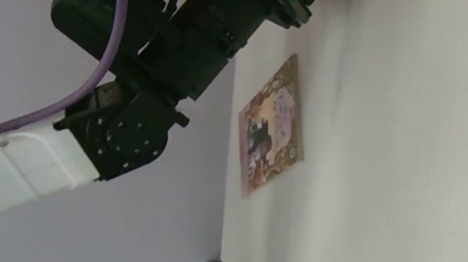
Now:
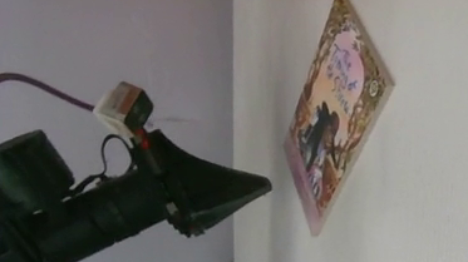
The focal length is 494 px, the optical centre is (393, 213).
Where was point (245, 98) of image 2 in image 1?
[245, 93]
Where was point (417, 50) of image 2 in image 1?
[432, 71]
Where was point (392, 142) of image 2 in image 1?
[400, 154]
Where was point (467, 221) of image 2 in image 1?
out of view
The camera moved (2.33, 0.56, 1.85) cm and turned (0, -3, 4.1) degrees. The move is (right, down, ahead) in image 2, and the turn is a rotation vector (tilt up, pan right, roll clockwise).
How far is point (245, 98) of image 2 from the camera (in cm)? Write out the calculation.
Match in image 1: (245, 93)
Lens distortion: small
With the camera's turn undone = (245, 93) rotated by (0, 3, -4.1) degrees = (265, 105)
Disparity in x = 265 - 245 = 20 px
Pixels from centre = 265 - 393 = -128 px
Depth = (focal length * move right - pixels from centre * move ahead) / disparity = (494 * 2.33 - (-128) * 1.85) / 20 = (1151.02 - (-236.8)) / 20 = 1387.82 / 20 = 69.4 cm
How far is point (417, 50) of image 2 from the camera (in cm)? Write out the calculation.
Match in image 1: (432, 71)
Lens distortion: small
With the camera's turn undone = (432, 71) rotated by (0, 3, -4.1) degrees = (448, 67)
Disparity in x = 448 - 417 = 31 px
Pixels from centre = 448 - 393 = 55 px
Depth = (focal length * move right - pixels from centre * move ahead) / disparity = (494 * 2.33 - 55 * 1.85) / 31 = (1151.02 - 101.75) / 31 = 1049.27 / 31 = 33.8 cm
